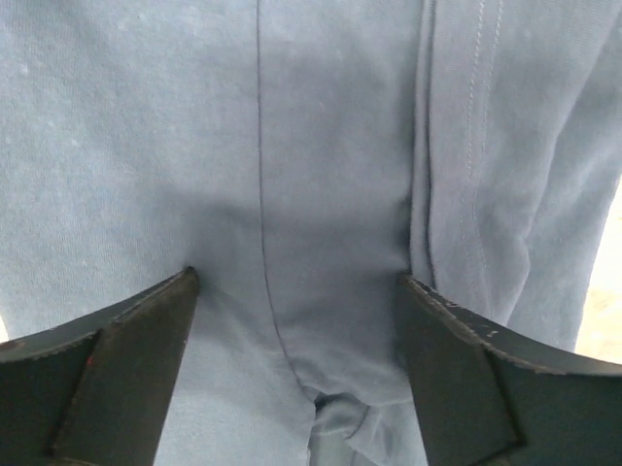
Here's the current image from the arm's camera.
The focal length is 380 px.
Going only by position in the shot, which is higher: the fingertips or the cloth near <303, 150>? the cloth near <303, 150>
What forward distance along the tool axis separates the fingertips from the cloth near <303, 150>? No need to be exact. 3 cm
